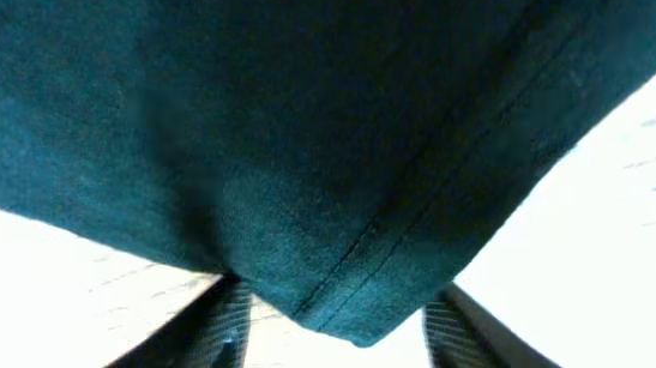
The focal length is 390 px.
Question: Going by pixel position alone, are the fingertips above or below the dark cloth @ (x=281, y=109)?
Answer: Below.

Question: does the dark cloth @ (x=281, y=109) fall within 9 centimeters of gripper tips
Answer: Yep.

